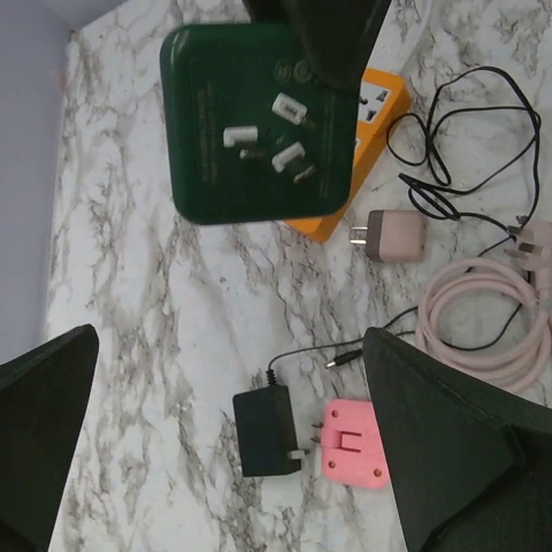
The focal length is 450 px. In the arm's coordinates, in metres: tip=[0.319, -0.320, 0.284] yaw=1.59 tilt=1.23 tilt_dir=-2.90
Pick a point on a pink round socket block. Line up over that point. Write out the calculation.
Pink round socket block: at (354, 460)
Spot straight below the gripper: (415, 385)
Error right in the picture: about -0.049 m
Error up in the picture: about -0.057 m
Picture right, in the arm's axes = (cos(yaw), sin(yaw)) = (cos(1.59), sin(1.59)) = (-0.019, 1.000)
Picture up, in the arm's axes = (-sin(yaw), cos(yaw)) = (-1.000, -0.019)
Move = error right * picture right + error up * picture up = -0.049 * (-0.019, 1.000) + (-0.057) * (-1.000, -0.019) = (0.058, -0.048) m
Target = tip + move = (0.319, -0.320) + (0.058, -0.048) = (0.377, -0.368) m
Length of the move = sqrt(0.058^2 + (-0.048)^2) = 0.075 m
Lined up to begin with (within 0.02 m)? 0.075 >= 0.02, so no
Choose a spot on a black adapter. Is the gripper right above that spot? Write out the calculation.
Black adapter: at (262, 411)
Spot straight below the gripper: (415, 385)
Error right in the picture: about -0.122 m
Error up in the picture: about -0.019 m
Picture right, in the arm's axes = (cos(yaw), sin(yaw)) = (cos(1.59), sin(1.59)) = (-0.019, 1.000)
Picture up, in the arm's axes = (-sin(yaw), cos(yaw)) = (-1.000, -0.019)
Move = error right * picture right + error up * picture up = -0.122 * (-0.019, 1.000) + (-0.019) * (-1.000, -0.019) = (0.021, -0.122) m
Target = tip + move = (0.319, -0.320) + (0.021, -0.122) = (0.340, -0.442) m
Length of the move = sqrt(0.021^2 + (-0.122)^2) = 0.124 m
Lined up (within 0.02 m)? 0.124 >= 0.02, so no
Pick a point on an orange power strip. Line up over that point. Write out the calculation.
Orange power strip: at (385, 97)
Spot straight below the gripper: (415, 385)
Error right in the picture: about 0.011 m (as if seen from straight overhead; perspective puts the point's pixel left of the landing spot)
Error up in the picture: about 0.244 m
Picture right, in the arm's axes = (cos(yaw), sin(yaw)) = (cos(1.59), sin(1.59)) = (-0.019, 1.000)
Picture up, in the arm's axes = (-sin(yaw), cos(yaw)) = (-1.000, -0.019)
Move = error right * picture right + error up * picture up = 0.011 * (-0.019, 1.000) + 0.244 * (-1.000, -0.019) = (-0.244, 0.006) m
Target = tip + move = (0.319, -0.320) + (-0.244, 0.006) = (0.075, -0.314) m
Length of the move = sqrt((-0.244)^2 + 0.006^2) = 0.244 m
Lined up to begin with (within 0.02 m)? 0.244 >= 0.02, so no
